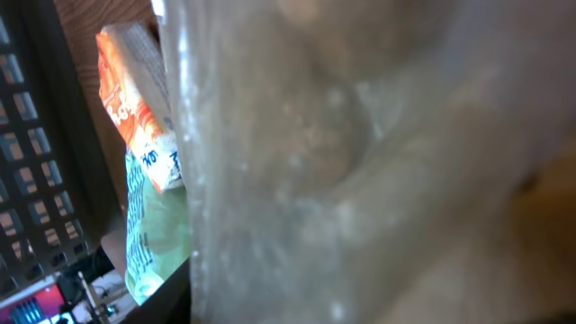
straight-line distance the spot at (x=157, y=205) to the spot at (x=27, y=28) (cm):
29
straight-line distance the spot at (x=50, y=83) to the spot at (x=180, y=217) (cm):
28
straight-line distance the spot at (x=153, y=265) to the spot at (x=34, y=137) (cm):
28
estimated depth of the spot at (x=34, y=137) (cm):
30
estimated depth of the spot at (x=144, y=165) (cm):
14
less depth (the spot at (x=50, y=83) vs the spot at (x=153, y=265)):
spot at (x=153, y=265)
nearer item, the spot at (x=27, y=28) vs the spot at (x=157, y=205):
spot at (x=157, y=205)
